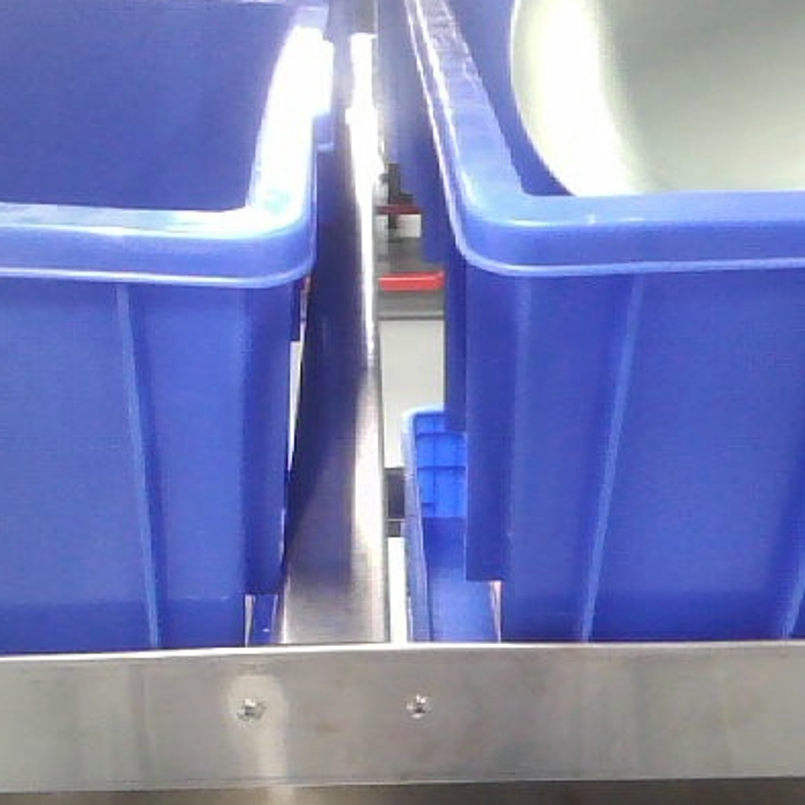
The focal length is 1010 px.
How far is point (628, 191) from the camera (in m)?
0.448
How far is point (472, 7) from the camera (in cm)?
65.8
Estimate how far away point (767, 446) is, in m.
0.306
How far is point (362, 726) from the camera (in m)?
0.348
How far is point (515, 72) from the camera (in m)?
0.464
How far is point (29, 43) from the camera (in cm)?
54.6
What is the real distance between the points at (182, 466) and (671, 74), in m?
0.300
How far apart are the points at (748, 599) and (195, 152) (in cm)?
39.8
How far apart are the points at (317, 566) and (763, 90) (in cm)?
28.0
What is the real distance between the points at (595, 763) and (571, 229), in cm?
20.3
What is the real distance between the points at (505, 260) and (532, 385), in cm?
4.9
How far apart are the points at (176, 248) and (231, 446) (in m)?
0.071
